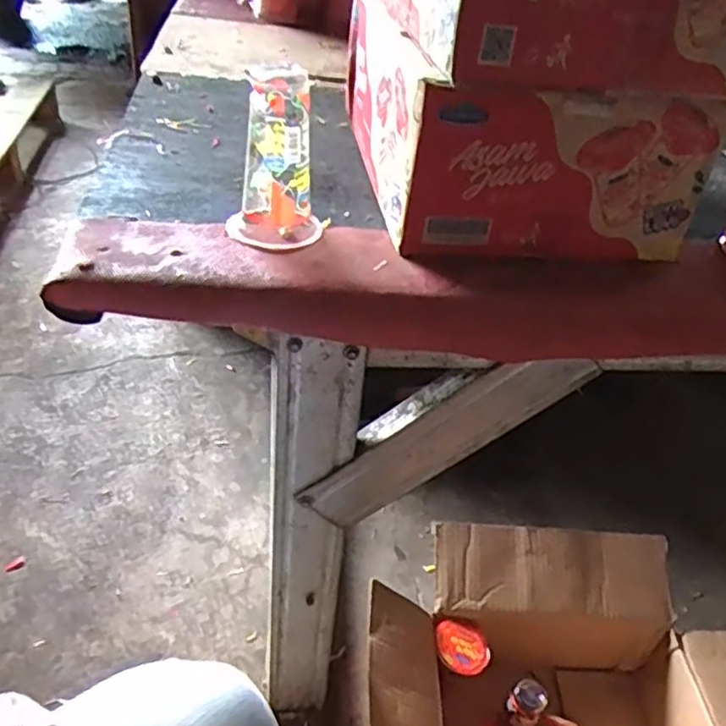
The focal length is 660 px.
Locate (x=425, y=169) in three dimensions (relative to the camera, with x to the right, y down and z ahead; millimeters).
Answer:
(43, -134, 460)

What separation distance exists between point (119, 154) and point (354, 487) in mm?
370

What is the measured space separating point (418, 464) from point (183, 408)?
0.768 meters

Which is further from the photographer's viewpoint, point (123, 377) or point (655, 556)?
point (123, 377)

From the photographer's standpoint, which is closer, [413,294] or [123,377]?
[413,294]

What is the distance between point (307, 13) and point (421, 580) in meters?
0.947

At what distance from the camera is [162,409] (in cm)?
126.8

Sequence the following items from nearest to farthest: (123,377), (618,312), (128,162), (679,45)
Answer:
(679,45) → (618,312) → (128,162) → (123,377)

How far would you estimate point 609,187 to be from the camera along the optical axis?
0.488 m

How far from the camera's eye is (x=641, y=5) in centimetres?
40.5

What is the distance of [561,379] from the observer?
56.9 centimetres

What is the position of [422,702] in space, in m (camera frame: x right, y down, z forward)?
(0.068, 0.385, 0.749)

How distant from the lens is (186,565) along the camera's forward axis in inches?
40.44

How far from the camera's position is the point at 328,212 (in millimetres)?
549

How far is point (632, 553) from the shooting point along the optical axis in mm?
907

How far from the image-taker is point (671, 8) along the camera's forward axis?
0.408m

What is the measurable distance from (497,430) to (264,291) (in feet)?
0.860

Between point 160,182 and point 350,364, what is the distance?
0.712ft

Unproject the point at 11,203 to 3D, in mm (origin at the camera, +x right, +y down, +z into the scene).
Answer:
(-953, -432, 1793)

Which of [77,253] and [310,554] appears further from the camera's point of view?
[310,554]

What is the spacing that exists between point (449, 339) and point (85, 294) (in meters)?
0.261

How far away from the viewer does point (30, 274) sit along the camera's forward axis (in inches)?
58.97

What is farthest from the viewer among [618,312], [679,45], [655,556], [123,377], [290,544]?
[123,377]
